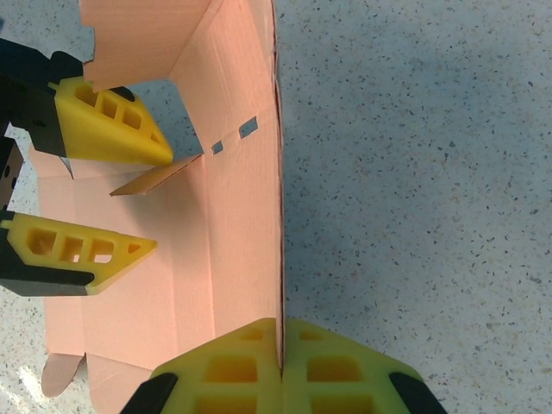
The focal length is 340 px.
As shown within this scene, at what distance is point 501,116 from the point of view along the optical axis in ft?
0.795

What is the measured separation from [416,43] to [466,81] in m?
0.048

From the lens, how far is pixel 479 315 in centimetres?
23.2

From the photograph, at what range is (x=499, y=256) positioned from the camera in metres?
0.234

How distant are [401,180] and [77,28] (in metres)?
0.318

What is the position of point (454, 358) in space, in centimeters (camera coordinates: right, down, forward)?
(12.3, 10.3, 23.2)

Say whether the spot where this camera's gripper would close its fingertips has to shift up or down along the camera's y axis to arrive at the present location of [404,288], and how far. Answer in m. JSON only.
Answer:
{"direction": "down", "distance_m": 0.021}

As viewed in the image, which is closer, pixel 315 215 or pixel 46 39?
pixel 315 215

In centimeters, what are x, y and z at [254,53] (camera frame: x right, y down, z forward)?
(-0.7, -4.8, 10.3)

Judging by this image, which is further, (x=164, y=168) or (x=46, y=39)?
(x=46, y=39)

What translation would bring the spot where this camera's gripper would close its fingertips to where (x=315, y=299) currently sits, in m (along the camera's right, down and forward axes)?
(0.027, 0.032, 0.158)

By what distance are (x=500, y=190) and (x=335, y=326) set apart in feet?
0.503

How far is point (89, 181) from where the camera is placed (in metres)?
0.265

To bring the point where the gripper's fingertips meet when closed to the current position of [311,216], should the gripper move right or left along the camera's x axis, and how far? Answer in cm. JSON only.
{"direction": "right", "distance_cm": 2.5}

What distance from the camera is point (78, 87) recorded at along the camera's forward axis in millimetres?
160

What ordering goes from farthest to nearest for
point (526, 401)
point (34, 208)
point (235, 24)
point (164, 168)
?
1. point (34, 208)
2. point (526, 401)
3. point (164, 168)
4. point (235, 24)

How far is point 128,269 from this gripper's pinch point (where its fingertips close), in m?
0.099

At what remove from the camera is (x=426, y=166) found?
248mm

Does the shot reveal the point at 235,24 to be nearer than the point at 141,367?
Yes

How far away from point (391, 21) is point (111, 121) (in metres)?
0.221

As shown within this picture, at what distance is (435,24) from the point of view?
0.256 metres

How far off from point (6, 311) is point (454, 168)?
38.6 centimetres

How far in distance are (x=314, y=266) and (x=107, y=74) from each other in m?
0.179

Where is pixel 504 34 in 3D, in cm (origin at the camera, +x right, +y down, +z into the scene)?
(16.9, -13.1, 24.7)

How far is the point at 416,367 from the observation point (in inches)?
9.27

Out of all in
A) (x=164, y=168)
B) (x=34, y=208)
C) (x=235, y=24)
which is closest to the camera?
(x=235, y=24)

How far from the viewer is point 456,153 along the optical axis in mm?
245
